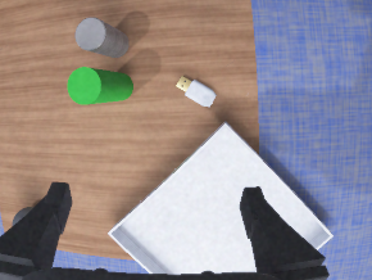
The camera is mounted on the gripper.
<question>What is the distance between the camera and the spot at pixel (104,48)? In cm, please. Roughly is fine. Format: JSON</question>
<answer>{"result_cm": 25}</answer>
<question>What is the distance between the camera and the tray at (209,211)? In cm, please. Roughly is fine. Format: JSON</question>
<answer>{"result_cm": 31}</answer>
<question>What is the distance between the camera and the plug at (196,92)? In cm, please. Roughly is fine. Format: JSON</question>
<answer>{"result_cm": 29}</answer>
